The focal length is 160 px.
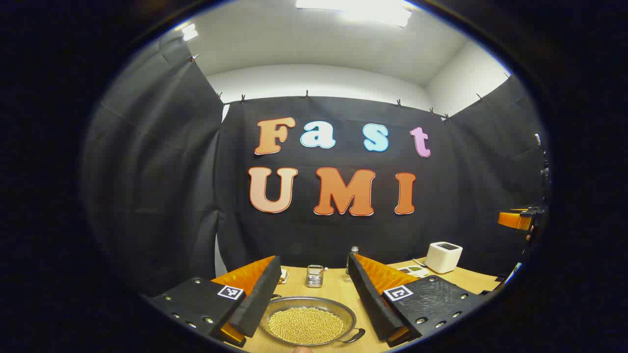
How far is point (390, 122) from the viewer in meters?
0.978

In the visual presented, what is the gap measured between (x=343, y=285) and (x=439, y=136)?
139.5 cm

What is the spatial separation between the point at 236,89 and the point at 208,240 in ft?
6.676

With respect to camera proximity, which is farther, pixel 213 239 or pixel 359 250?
pixel 359 250

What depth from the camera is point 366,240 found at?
2.916 feet

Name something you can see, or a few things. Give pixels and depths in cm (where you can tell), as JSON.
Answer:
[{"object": "little clear bottle", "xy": [353, 251]}, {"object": "wooden table", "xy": [338, 289], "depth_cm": 53.2}, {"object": "flat white tray", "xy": [414, 269], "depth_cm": 56.7}, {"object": "small glass jar", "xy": [314, 275]}, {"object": "white box", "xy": [443, 256]}, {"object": "pot", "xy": [308, 321]}]

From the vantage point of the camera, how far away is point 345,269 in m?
0.750

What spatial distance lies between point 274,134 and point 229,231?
0.796 metres

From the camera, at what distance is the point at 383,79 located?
63.76 inches

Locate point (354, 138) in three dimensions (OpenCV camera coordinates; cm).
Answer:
(27.2, -30.3, 96.6)

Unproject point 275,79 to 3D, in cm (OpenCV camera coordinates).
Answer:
(-48.8, -146.7, 160.3)

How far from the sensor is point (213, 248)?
0.721 meters

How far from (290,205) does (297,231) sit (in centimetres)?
19.0

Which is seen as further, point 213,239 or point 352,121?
point 352,121

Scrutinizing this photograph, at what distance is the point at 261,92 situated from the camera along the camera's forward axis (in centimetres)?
158.3

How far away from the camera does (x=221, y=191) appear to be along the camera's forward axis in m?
0.902

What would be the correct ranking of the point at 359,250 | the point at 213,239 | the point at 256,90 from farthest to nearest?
the point at 256,90, the point at 359,250, the point at 213,239

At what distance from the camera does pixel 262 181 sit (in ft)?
3.126
